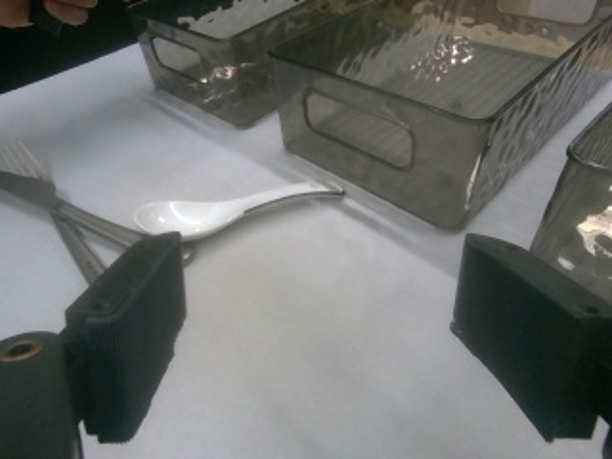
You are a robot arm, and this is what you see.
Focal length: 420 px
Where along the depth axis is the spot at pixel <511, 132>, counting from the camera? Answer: The spot at pixel <511, 132> has a depth from the camera of 0.229 m.
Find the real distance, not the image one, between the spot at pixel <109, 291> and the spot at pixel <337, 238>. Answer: Straight-line distance, the spot at pixel <109, 291> to the spot at pixel <337, 238>: 0.193 m.
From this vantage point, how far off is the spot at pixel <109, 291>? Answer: The image puts the spot at pixel <109, 291> at a depth of 0.069 m.
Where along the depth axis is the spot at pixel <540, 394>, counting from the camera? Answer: The distance from the camera to the spot at pixel <540, 394> is 0.078 m.
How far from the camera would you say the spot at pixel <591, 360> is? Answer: The camera sees the spot at pixel <591, 360> at a depth of 0.070 m.
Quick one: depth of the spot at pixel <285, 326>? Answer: Relative to the camera, the spot at pixel <285, 326> sits at a depth of 0.213 m.
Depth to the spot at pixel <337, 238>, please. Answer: The spot at pixel <337, 238> has a depth from the camera of 0.255 m.
